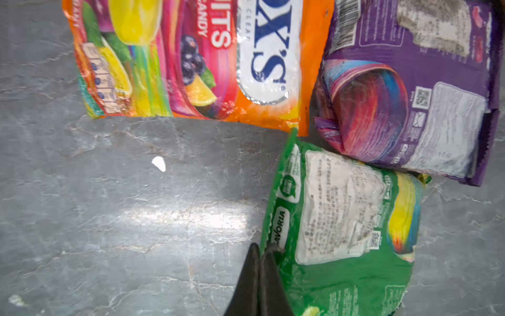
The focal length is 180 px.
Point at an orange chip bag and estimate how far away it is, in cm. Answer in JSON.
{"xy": [214, 59], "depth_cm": 9.9}
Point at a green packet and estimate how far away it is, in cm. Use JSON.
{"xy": [344, 208], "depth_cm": 9.7}
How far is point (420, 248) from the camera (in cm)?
16.8
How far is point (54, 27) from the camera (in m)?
0.125
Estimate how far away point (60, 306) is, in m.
0.147
